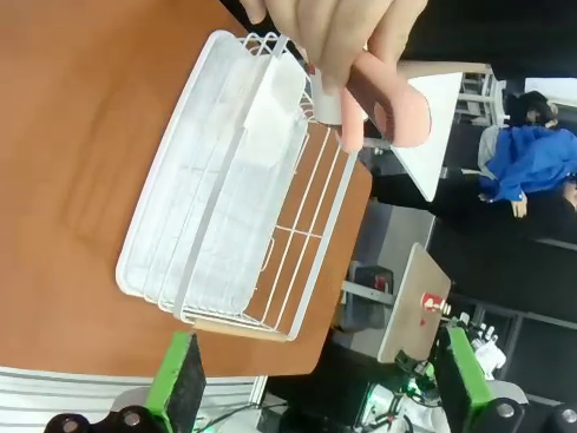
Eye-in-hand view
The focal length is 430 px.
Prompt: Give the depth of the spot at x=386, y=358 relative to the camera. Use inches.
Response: Somewhere near 76.5in.

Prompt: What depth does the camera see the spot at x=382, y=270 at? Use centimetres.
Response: 250.9cm from the camera.

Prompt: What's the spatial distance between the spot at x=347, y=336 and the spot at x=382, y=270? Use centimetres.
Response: 66.4cm

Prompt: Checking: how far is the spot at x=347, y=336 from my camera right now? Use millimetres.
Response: I'd estimate 2896mm.

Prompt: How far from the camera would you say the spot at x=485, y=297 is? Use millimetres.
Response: It's roughly 4391mm from the lens.

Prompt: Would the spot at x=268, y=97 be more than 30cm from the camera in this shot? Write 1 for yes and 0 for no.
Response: 1

